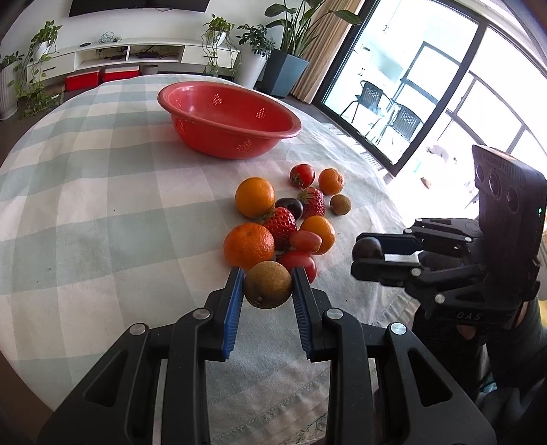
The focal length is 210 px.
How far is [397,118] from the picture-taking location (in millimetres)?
2028

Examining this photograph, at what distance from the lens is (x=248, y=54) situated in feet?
5.290

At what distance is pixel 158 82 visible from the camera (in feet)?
1.238

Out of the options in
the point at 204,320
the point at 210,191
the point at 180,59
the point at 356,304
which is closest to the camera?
the point at 204,320

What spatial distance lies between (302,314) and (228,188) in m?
0.178

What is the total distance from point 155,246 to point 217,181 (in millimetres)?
108

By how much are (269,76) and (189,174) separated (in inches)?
91.88

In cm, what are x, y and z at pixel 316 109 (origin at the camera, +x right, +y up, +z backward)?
(57.1, 145.5, -247.5)

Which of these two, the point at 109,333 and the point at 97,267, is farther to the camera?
the point at 97,267

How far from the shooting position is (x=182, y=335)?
0.067m

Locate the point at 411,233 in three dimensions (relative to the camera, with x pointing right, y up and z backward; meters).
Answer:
(0.131, -0.011, -0.174)

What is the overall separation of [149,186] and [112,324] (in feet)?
0.472

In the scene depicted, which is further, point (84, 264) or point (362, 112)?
point (362, 112)

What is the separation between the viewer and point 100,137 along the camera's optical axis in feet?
0.676

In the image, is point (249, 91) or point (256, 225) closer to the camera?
point (256, 225)

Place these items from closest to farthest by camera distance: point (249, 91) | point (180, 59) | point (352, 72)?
1. point (249, 91)
2. point (180, 59)
3. point (352, 72)

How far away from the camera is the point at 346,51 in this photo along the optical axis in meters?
2.013

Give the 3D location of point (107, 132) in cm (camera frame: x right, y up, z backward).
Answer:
(-23.6, 12.8, -21.7)

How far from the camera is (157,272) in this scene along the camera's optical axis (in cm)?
14.9

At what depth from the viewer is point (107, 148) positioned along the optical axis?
0.659 feet

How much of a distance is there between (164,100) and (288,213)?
197mm

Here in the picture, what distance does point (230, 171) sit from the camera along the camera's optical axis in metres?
0.257

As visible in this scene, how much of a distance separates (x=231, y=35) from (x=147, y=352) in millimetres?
2443
